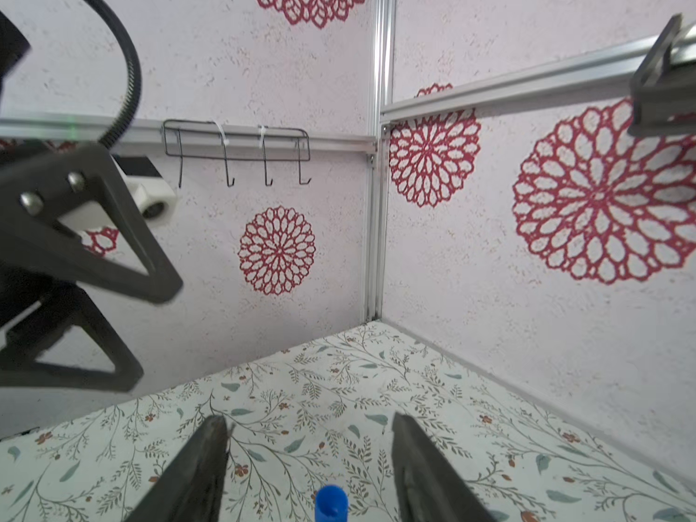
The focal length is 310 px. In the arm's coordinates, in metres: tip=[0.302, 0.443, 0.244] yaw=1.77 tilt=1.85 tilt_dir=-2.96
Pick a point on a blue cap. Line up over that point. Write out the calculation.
Blue cap: pixel (330, 503)
Spot straight below the gripper: below the image
Gap right in the image ≈ 0.009 m
Gap up in the image ≈ 0.038 m
Image right, in the arm's axes = (cos(yaw), sin(yaw)) = (cos(1.77), sin(1.77)) = (-0.198, 0.980)
Image up, in the arm's axes = (-sin(yaw), cos(yaw)) = (-0.980, -0.198)
Move = gap right · image right + gap up · image up = 0.009 · (-0.198, 0.980) + 0.038 · (-0.980, -0.198) = (-0.039, 0.001) m
Target = tip + move = (0.302, 0.443) + (-0.039, 0.001) = (0.263, 0.444) m
Length of the move = √((-0.039)² + 0.001²) = 0.039 m
Lined up before moving (within 0.02 m)? 0.039 ≥ 0.02, so no
